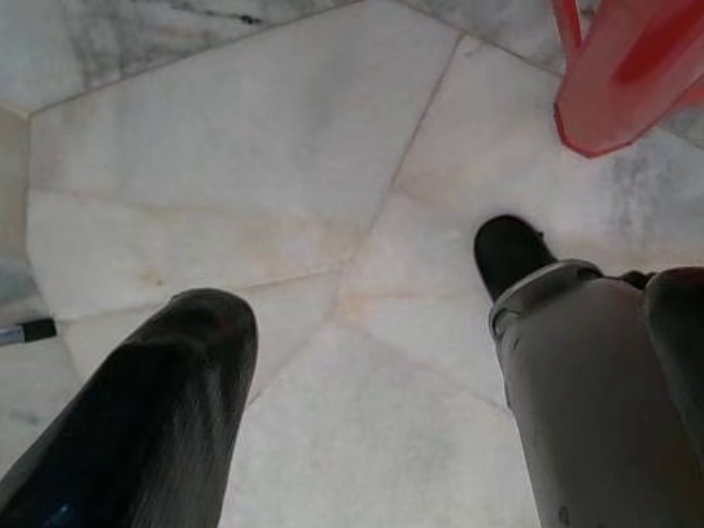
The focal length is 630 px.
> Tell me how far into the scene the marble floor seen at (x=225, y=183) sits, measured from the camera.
It's roughly 0.677 m from the lens.
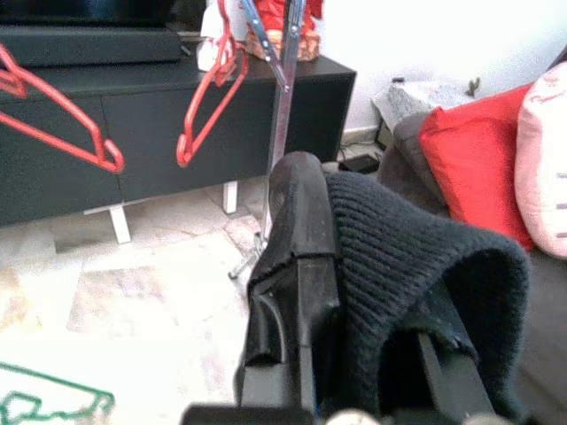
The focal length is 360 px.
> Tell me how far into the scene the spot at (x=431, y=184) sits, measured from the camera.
It's roughly 0.841 m from the lens.
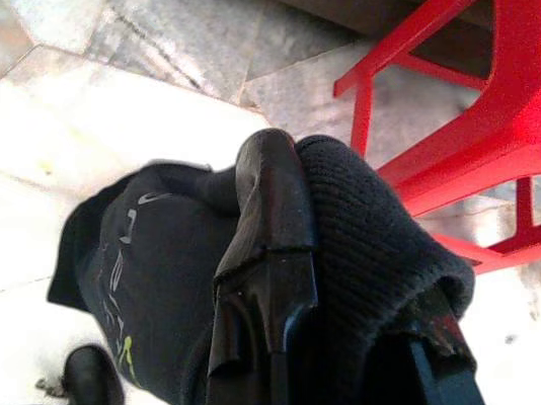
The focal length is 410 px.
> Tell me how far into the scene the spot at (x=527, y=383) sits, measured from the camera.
It's roughly 0.792 m from the lens.
